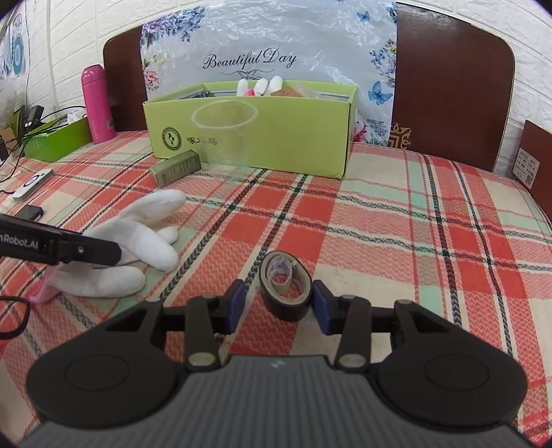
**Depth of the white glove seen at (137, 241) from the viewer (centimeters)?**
approx. 17.5 cm

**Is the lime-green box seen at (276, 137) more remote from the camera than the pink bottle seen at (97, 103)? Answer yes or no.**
no

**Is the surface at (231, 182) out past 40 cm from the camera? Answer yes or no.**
no

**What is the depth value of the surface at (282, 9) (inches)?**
approx. 11.5 in

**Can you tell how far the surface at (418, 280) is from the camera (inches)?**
approx. 6.7 in

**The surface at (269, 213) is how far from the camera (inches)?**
approx. 9.2 in

